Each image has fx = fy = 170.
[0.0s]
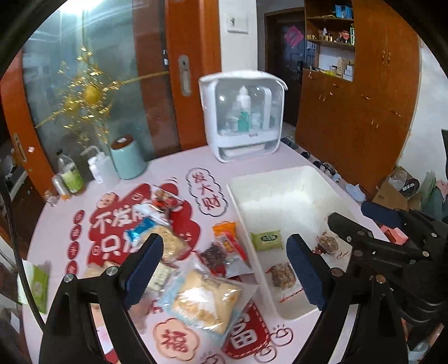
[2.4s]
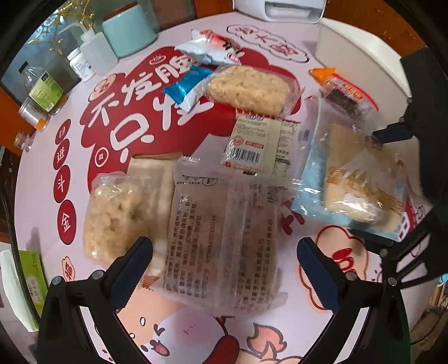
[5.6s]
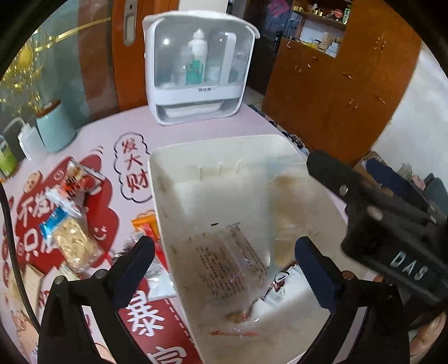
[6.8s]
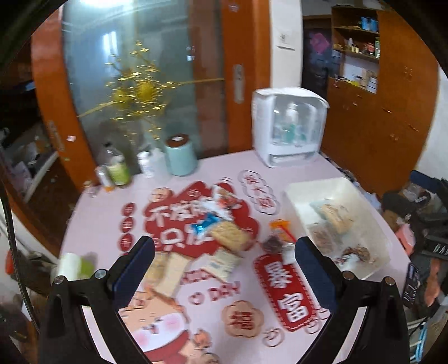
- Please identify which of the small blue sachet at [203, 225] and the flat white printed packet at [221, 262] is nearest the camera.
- The flat white printed packet.
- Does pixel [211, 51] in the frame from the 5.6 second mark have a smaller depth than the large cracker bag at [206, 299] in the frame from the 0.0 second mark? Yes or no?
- No.
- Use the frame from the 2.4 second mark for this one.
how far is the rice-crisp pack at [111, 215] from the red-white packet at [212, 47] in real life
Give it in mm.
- 221 mm.
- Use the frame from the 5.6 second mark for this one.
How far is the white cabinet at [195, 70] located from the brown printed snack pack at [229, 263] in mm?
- 413 mm.
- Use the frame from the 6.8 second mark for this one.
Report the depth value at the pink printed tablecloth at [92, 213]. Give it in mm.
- 518 mm.
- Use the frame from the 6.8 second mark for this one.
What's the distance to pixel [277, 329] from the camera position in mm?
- 260 mm.
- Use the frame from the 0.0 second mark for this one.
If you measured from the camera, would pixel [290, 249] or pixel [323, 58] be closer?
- Pixel [290, 249].
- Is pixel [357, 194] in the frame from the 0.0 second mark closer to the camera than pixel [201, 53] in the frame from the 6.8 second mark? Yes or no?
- No.
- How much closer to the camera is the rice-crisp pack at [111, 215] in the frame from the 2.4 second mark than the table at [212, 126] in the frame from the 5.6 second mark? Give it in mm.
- 328 mm.
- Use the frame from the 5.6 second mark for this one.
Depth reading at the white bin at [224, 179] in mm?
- 331 mm.
